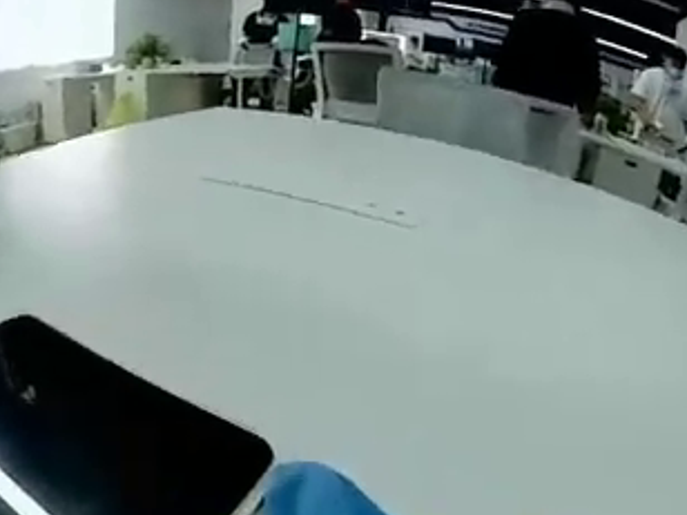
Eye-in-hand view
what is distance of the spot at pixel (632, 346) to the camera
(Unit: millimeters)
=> 347 millimeters
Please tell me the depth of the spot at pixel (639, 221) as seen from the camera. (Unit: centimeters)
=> 75.9 centimeters
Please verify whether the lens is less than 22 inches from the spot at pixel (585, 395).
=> yes
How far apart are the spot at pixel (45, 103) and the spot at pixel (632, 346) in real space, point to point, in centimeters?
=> 508.8 centimeters
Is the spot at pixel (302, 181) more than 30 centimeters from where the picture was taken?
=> yes
